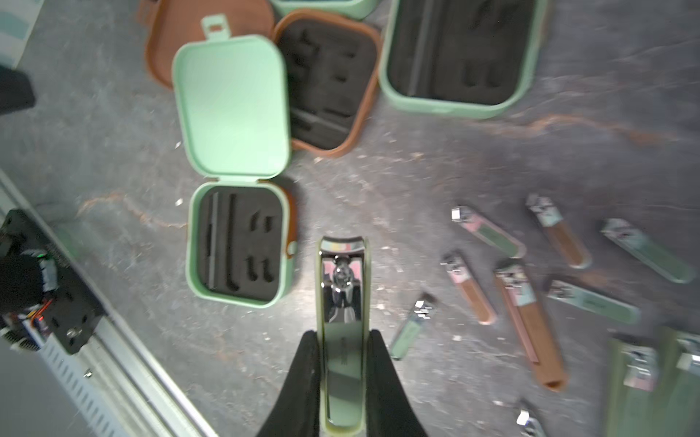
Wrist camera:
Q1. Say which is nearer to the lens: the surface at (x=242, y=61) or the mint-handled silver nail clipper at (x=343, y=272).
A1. the mint-handled silver nail clipper at (x=343, y=272)

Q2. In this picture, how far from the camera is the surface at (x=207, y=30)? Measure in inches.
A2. 8.0 inches

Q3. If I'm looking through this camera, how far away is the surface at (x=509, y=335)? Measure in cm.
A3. 19.3 centimetres

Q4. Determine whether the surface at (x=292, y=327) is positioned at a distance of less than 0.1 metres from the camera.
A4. no

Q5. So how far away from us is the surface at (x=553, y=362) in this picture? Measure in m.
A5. 0.179 metres

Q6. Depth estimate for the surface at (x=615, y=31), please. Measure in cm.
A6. 18.1 centimetres

